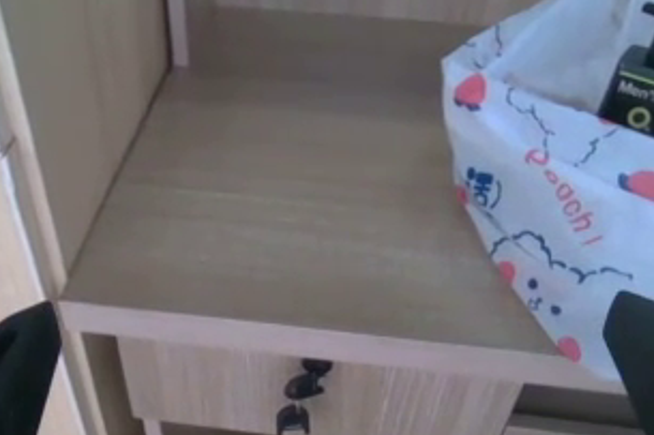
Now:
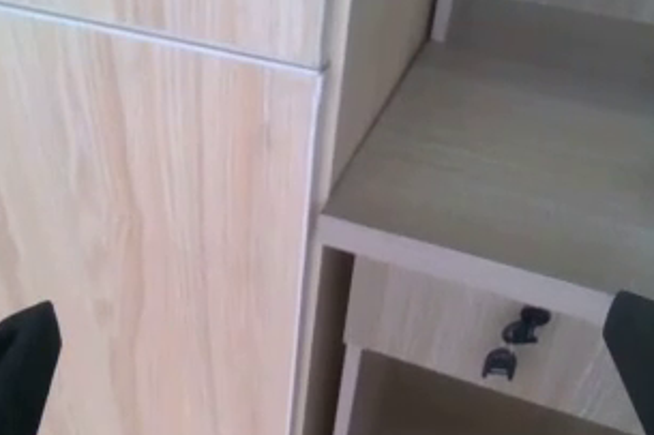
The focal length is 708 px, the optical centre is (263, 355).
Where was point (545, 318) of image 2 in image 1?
[327, 367]
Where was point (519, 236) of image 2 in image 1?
[282, 285]
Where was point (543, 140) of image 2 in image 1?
[299, 166]
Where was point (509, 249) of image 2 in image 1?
[271, 303]
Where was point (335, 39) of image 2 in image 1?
[12, 113]
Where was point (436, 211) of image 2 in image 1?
[190, 271]
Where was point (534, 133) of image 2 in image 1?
[290, 159]
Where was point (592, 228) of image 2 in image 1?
[357, 260]
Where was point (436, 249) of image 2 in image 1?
[193, 318]
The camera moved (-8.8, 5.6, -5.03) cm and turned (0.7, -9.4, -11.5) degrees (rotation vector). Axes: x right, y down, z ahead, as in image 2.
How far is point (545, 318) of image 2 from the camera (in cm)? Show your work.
Match in image 1: (327, 367)
Lens distortion: small
Corrected for the turn = (327, 367) rotated by (-0.7, 9.4, 11.5) degrees = (441, 401)
Disparity in x = 441 - 545 = -104 px
Pixels from centre = 441 - 263 = 178 px
Depth = (focal length × move right - pixels from centre × move ahead) / disparity = (708 × (-8.8) - 178 × (-5.03)) / (-104) = (-6230.4 - (-895.34)) / (-104) = -5335.06 / (-104) = 51.3 cm
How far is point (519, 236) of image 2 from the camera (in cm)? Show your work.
Match in image 1: (282, 285)
Lens distortion: small
Corrected for the turn = (282, 285) rotated by (-0.7, 9.4, 11.5) degrees = (412, 309)
Disparity in x = 412 - 519 = -107 px
Pixels from centre = 412 - 263 = 149 px
Depth = (focal length × move right - pixels from centre × move ahead) / disparity = (708 × (-8.8) - 149 × (-5.03)) / (-107) = (-6230.4 - (-749.47)) / (-107) = -5480.93 / (-107) = 51.2 cm
